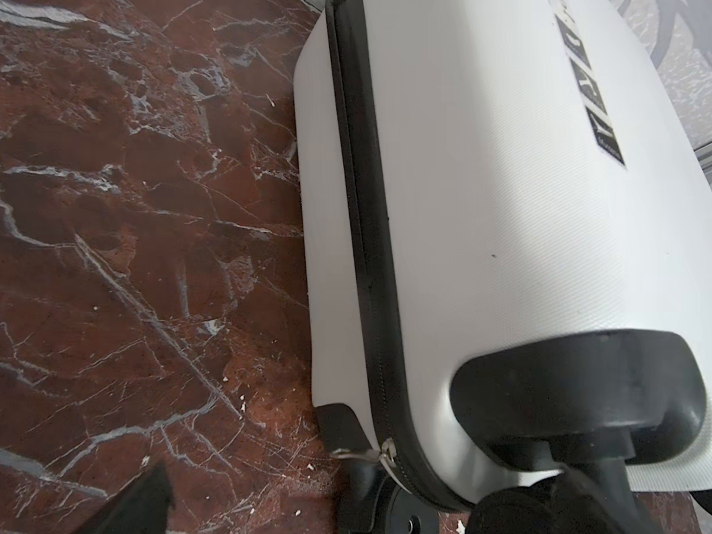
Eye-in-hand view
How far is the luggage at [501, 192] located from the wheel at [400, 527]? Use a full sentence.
Measured point to point, the luggage at [501, 192] and the wheel at [400, 527] are 19.5cm apart.

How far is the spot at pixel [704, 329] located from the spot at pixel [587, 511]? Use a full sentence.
Measured point to point, the spot at pixel [704, 329] and the spot at pixel [587, 511] are 13.1cm apart.

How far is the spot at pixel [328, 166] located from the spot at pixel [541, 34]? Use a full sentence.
Measured point to point, the spot at pixel [328, 166] and the spot at pixel [541, 34] are 14.3cm apart.

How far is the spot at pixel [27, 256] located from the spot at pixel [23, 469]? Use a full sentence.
Measured point to point, the spot at pixel [27, 256] and the spot at pixel [23, 469] are 10.1cm apart.

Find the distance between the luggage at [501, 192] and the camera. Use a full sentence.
The distance between the lens and the luggage at [501, 192] is 15.9cm.

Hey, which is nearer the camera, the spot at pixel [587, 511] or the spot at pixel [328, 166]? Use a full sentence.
The spot at pixel [587, 511] and the spot at pixel [328, 166] differ in depth, and the closer of them is the spot at pixel [587, 511].

